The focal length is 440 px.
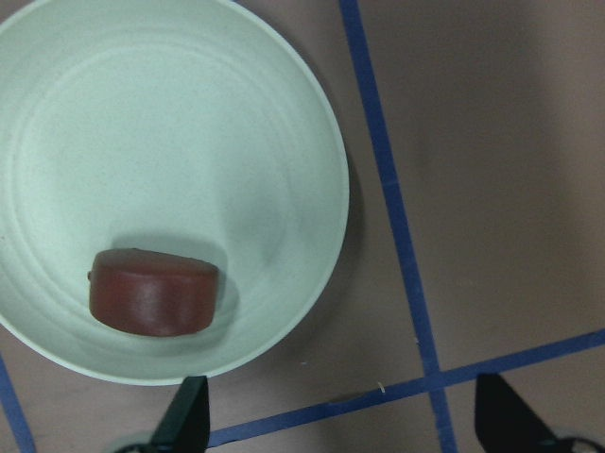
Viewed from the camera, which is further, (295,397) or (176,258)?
(295,397)

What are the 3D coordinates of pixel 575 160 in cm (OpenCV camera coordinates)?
(15.4, -3.7, 25.0)

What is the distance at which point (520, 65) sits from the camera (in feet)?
0.795

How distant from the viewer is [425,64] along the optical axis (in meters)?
0.240

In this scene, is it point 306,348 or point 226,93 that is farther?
point 306,348

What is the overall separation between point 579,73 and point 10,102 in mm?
305

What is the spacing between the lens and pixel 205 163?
236mm

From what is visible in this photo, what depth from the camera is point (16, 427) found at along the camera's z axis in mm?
251

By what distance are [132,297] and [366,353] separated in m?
0.134

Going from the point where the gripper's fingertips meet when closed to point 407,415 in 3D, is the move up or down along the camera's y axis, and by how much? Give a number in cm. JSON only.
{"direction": "down", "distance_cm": 5.6}

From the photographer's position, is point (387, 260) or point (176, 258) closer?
point (176, 258)

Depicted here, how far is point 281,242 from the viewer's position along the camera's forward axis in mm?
242

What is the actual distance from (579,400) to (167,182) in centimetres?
27.7

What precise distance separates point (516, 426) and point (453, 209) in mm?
150

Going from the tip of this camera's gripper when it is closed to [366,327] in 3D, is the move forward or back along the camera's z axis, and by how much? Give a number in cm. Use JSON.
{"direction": "forward", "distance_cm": 9.5}

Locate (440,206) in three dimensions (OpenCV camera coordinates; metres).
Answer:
(0.077, -0.011, 0.249)

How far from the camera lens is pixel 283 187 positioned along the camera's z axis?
239 mm

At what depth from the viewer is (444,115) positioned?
9.58 inches

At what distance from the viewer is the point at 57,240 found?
0.236 meters

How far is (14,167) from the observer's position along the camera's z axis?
227 millimetres

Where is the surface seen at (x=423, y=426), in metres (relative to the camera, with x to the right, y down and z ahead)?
(0.070, 0.121, 0.264)

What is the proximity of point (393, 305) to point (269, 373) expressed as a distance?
0.082 metres

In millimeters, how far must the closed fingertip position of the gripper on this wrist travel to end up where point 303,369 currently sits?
100

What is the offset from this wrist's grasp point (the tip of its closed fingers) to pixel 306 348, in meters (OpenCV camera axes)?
(-0.012, 0.013, 0.094)

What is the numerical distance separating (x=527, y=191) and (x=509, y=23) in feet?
0.307
